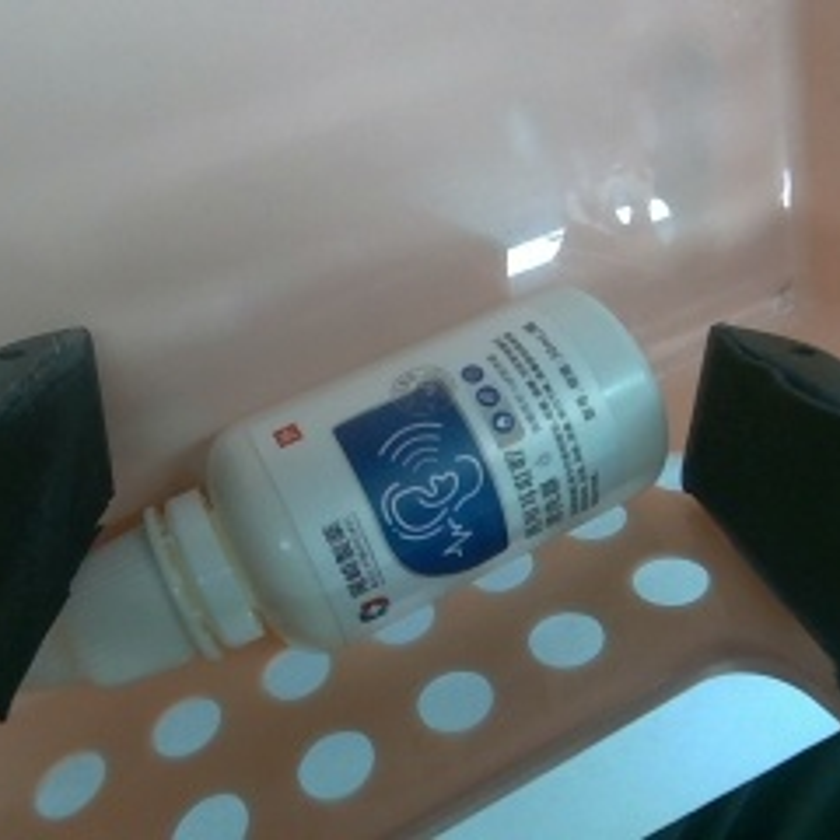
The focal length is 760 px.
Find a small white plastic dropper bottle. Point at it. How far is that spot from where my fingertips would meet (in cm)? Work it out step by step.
Where the fingertips would meet: at (395, 387), depth ≈ 10.8 cm
Small white plastic dropper bottle: at (393, 481), depth ≈ 8.3 cm
Forward = object depth - fingertip depth = 8.3 - 10.8 = -2.5 cm
Right of the fingertips ≈ -0.1 cm
Down from the fingertips ≈ 1.1 cm
Total distance = √(forward² + right² + down²) = √((-2.5)² + (-0.1)² + 1.1²) = 2.7 cm
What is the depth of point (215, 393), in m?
0.104
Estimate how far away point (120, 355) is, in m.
0.099
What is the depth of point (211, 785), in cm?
8.7
